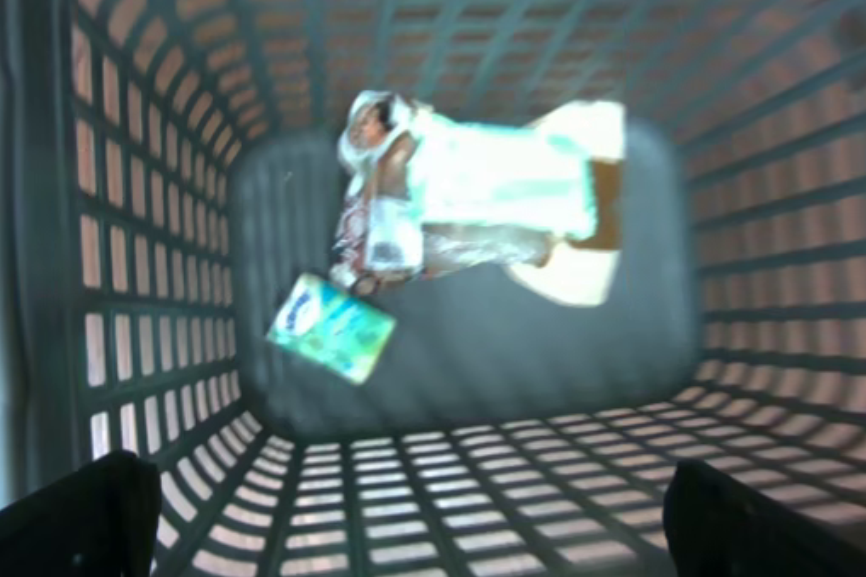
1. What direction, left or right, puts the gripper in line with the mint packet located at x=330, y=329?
Left.
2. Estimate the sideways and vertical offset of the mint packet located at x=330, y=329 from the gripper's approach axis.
5.2 cm to the left, then 12.1 cm down.
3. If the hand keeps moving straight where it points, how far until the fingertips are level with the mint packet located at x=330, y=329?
25.9 cm.
